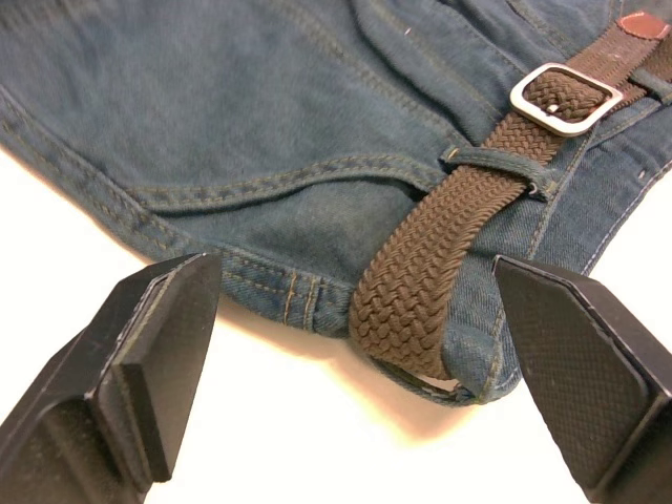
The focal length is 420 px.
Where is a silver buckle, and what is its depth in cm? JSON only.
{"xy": [563, 128], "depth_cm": 16.7}
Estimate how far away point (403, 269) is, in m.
0.12
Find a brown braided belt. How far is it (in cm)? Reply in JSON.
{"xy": [400, 303], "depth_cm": 11.8}
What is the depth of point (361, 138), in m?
0.16
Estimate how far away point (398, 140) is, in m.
0.17
